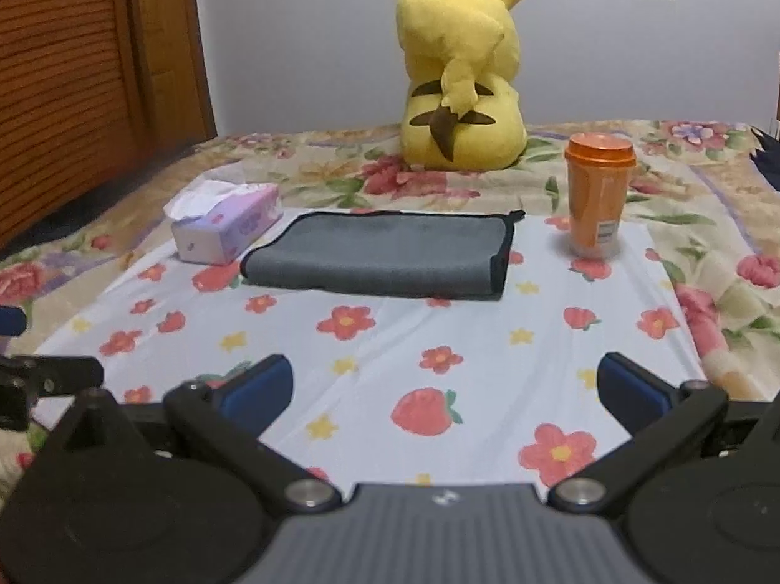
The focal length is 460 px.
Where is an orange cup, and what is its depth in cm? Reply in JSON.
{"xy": [599, 159], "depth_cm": 46.6}
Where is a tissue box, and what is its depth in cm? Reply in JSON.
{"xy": [214, 238], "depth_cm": 52.8}
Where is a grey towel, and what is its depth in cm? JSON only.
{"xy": [412, 254], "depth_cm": 52.2}
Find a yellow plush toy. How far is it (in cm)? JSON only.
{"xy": [457, 35], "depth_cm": 72.5}
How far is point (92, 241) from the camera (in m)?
0.623
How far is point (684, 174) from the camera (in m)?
0.808
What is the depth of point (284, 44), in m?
1.774
